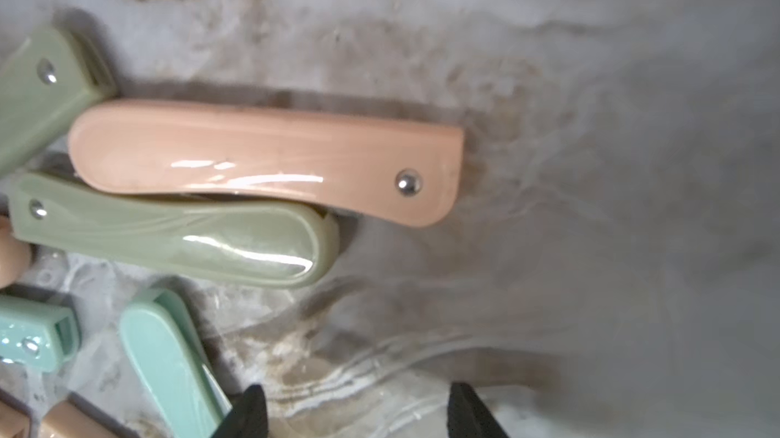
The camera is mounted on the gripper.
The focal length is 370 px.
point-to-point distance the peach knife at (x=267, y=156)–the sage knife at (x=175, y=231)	34 millimeters
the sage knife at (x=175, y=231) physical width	21 millimeters
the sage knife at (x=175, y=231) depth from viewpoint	97 millimeters
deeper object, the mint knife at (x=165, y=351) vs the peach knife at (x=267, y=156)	The mint knife
